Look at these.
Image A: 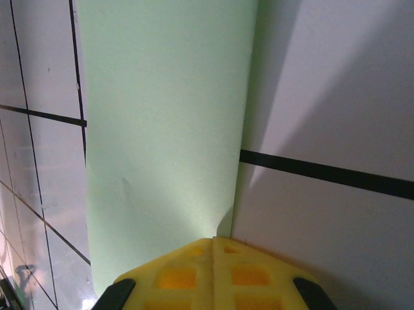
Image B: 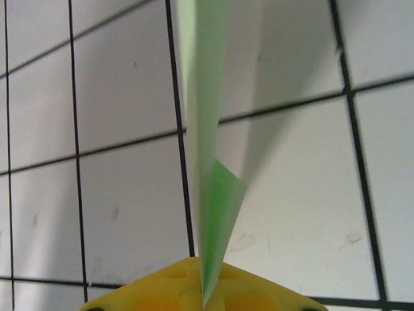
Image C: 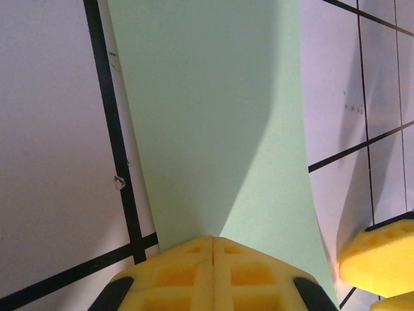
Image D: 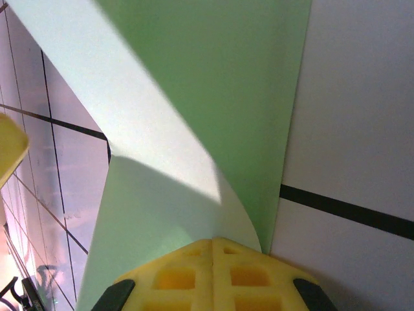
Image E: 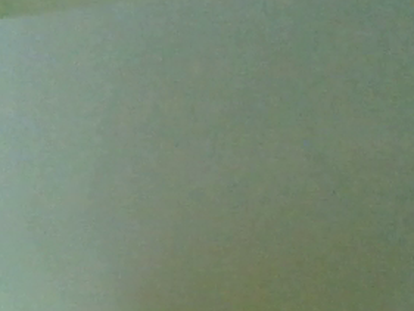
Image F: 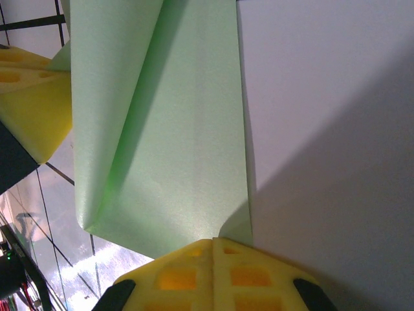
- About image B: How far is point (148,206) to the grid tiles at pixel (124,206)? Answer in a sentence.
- I'd say 0.02m.
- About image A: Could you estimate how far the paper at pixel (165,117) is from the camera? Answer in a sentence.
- Its depth is about 0.10m.
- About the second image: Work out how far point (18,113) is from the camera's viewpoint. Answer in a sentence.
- It's 0.29m away.
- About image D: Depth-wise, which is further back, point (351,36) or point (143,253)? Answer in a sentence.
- Point (143,253) is farther.
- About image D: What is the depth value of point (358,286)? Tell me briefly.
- Approximately 0.06m.
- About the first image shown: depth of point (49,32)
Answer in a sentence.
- It's roughly 0.16m from the lens.
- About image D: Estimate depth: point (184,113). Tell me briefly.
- Estimated at 0.09m.
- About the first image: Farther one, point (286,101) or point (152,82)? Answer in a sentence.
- That would be point (152,82).
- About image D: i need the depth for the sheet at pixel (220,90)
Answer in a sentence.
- The depth is 0.08m.
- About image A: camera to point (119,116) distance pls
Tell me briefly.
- Depth: 0.12m.
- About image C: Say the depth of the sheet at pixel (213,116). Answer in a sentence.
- That's 0.10m.
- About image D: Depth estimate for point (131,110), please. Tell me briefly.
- Approximately 0.11m.
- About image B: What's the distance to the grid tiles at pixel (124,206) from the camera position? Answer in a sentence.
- It's 0.22m away.
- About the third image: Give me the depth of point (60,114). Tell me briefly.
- 0.07m.
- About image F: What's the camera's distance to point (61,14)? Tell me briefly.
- Depth: 0.13m.
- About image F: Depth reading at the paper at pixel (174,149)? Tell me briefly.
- Roughly 0.10m from the viewpoint.
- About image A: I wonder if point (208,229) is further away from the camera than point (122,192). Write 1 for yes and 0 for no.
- 0
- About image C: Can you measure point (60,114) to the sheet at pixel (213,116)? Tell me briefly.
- About 0.05m, straight-line.
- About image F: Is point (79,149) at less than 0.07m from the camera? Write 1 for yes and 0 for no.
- 0
